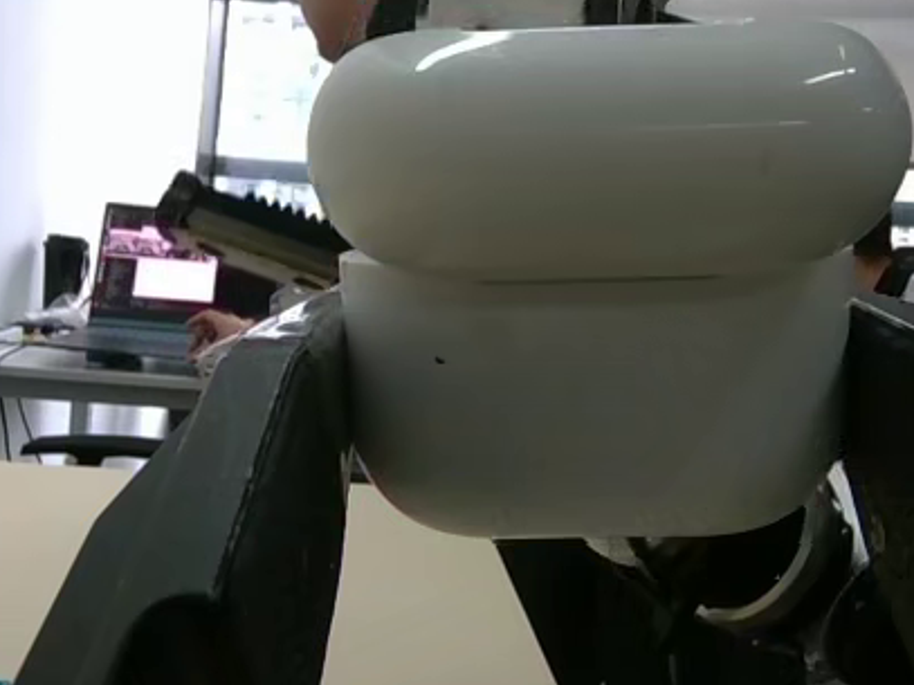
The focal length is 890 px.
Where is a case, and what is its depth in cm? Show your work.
Position in the image: (602, 306)
Opposite edges: (340, 287), (850, 276)
Span in pixels = √((850 - 340)² + (287 - 276)²) = 510 px
Real span ≈ 5.2 cm
Depth = focal length × real span / span in pixels = 890 × 5.2 / 510 = 9.1 cm
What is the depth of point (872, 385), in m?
0.088
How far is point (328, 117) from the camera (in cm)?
8.1
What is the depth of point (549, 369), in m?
0.087
